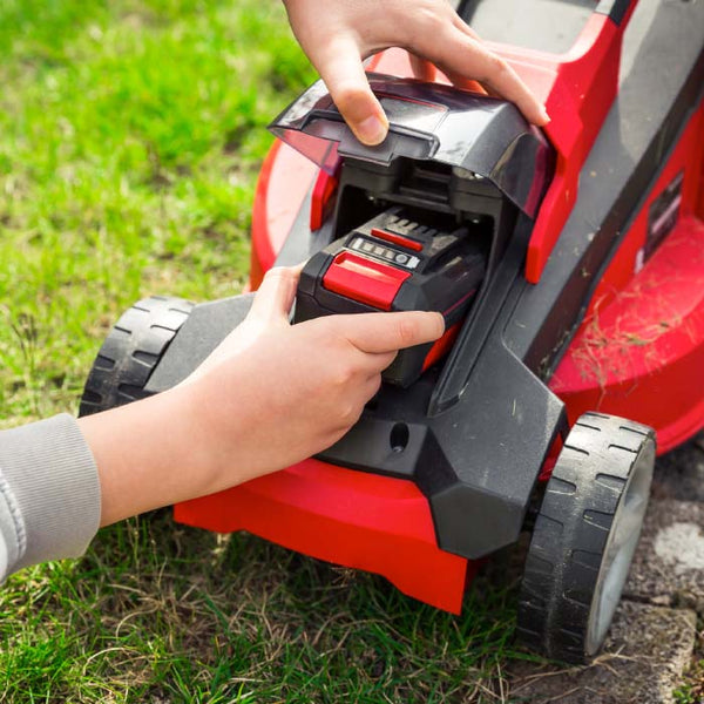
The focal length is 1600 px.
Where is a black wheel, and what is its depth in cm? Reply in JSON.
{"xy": [586, 537], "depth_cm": 88.4}
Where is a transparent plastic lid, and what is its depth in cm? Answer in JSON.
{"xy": [427, 135], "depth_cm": 88.5}
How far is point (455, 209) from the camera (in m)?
0.945
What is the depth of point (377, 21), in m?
0.938
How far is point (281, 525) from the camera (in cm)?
95.9
